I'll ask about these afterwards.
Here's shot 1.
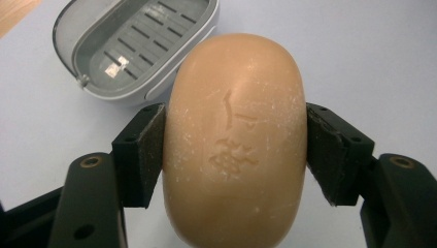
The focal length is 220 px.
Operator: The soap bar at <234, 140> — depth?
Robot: Estimated at 7.8 centimetres.
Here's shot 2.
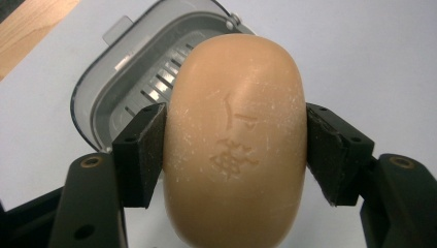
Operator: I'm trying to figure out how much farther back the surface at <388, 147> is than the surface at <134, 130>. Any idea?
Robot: The gap is 11.0 centimetres.
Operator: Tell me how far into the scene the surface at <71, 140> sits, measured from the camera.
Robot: The camera is 18.4 centimetres from the surface at <71, 140>.
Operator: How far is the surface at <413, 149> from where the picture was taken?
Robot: Approximately 18.8 centimetres.
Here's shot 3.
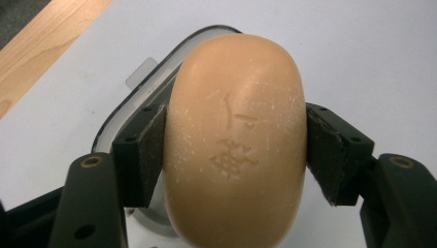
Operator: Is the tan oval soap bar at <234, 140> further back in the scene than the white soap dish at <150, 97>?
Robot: Nope
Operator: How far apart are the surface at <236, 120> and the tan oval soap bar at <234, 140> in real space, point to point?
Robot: My estimate is 0.7 centimetres.
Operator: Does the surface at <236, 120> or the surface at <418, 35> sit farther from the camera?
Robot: The surface at <418, 35> lies farther out.
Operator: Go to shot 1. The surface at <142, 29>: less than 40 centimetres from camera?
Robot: Yep
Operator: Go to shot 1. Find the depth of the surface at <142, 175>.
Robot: Depth: 7.6 centimetres.
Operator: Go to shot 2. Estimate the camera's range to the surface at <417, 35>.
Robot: That's 20.4 centimetres.
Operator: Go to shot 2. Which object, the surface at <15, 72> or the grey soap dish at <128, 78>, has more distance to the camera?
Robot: Looks like the surface at <15, 72>.
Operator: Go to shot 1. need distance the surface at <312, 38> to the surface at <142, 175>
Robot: It's about 21.4 centimetres.
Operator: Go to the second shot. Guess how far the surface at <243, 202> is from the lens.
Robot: The surface at <243, 202> sits about 7.9 centimetres away.
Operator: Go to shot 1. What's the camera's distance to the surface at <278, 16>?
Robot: I'd say 22.7 centimetres.
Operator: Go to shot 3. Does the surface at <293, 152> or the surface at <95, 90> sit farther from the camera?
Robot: That's the surface at <95, 90>.
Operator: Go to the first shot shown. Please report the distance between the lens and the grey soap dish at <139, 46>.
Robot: I'd estimate 18.5 centimetres.
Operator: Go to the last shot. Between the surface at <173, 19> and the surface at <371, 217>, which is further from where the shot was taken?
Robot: The surface at <173, 19> is more distant.
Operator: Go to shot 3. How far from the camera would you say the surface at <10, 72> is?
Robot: 20.3 centimetres, roughly.
